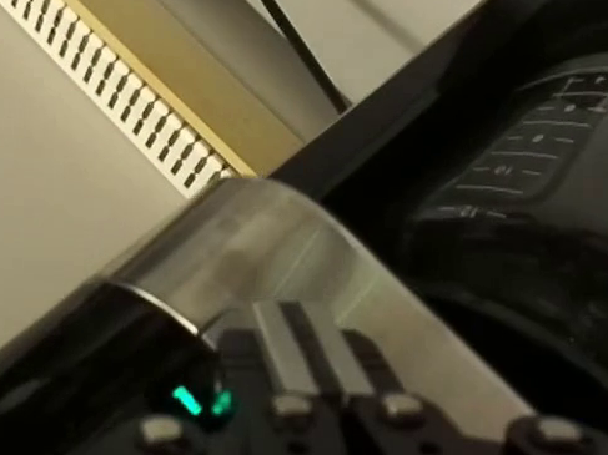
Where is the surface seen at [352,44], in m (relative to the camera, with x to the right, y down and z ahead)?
(0.031, -0.126, 0.656)

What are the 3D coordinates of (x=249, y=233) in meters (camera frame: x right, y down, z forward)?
(-0.012, 0.001, 0.195)

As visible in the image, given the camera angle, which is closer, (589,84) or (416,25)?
(589,84)

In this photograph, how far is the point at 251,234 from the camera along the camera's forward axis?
0.20m

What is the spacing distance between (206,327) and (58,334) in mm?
33

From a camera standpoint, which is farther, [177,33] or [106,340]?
[177,33]

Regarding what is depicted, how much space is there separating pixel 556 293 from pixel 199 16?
472mm

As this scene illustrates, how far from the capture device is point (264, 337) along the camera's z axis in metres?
0.16

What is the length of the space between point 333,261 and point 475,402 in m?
0.04

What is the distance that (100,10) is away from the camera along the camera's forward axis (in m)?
0.59

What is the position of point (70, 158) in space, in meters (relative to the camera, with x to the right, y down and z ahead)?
(-0.161, -0.048, 0.619)

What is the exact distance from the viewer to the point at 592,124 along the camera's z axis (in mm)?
299

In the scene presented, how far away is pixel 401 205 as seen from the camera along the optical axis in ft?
0.98

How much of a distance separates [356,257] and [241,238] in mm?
24

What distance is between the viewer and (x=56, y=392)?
0.589 ft

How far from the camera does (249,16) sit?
27.34 inches

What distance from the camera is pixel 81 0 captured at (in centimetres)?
58.9

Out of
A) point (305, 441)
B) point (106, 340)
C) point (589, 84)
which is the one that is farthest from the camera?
point (589, 84)

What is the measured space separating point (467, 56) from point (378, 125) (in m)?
0.05

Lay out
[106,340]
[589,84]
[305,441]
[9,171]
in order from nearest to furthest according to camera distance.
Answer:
[305,441] → [106,340] → [589,84] → [9,171]

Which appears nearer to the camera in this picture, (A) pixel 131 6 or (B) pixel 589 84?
(B) pixel 589 84

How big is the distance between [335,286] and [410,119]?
139 mm

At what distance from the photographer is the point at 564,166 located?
0.29 m
